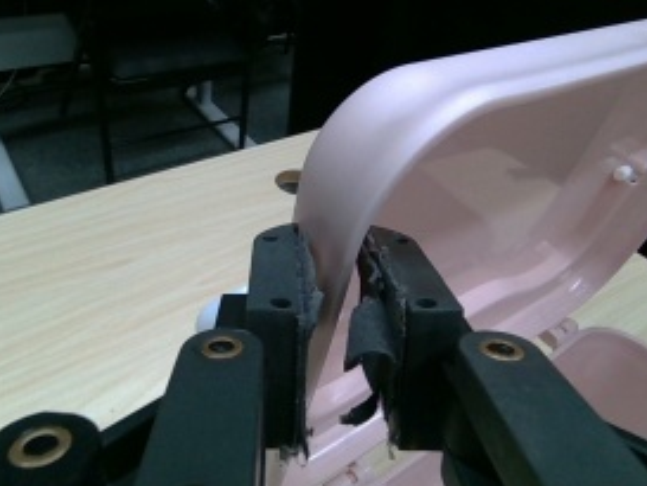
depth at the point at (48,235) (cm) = 45
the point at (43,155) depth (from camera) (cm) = 157
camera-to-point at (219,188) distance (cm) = 55
